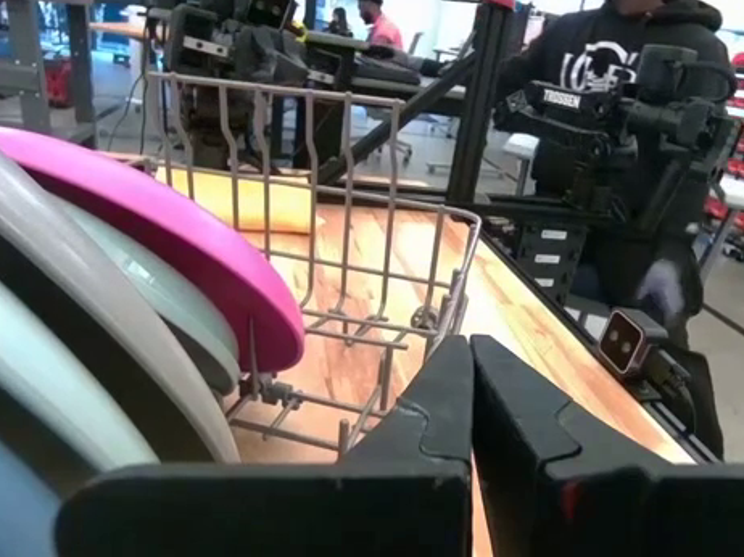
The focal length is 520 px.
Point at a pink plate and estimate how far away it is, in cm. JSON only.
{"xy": [148, 211], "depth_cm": 18.8}
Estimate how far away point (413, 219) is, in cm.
75.5
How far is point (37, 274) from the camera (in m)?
0.075
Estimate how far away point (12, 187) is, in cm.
7.4
